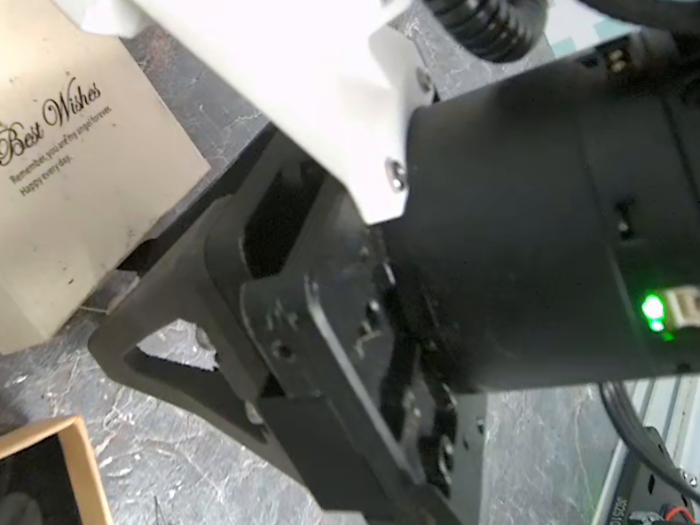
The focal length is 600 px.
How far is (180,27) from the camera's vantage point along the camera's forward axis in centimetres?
9.8

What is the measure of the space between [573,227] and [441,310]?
0.082ft

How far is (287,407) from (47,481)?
0.296 ft

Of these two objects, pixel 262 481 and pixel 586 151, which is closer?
pixel 586 151

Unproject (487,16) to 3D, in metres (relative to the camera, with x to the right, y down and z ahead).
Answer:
(0.023, -0.041, 0.110)

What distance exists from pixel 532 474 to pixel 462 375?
10.90 inches

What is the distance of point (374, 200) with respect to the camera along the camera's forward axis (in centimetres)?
10.6

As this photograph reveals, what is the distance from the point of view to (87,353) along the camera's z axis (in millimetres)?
184

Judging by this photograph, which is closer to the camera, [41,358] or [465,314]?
[465,314]

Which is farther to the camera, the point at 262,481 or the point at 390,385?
the point at 262,481

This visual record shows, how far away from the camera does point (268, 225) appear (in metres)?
0.115

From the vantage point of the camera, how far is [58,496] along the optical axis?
0.152 m

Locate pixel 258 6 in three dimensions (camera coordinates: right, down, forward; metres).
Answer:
(-0.016, -0.043, 0.102)

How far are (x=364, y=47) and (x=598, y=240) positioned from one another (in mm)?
49

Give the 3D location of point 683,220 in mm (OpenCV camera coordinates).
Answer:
(46, -7, 99)

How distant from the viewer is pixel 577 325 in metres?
0.108

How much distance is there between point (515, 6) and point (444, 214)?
3.9 centimetres

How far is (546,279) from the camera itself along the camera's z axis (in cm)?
10.7

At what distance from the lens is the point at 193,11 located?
98 millimetres

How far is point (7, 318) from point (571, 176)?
0.434 feet

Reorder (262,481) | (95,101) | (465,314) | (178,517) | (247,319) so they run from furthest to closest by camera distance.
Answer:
(262,481) → (178,517) → (95,101) → (465,314) → (247,319)

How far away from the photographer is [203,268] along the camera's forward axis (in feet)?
0.371

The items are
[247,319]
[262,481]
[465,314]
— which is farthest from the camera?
[262,481]
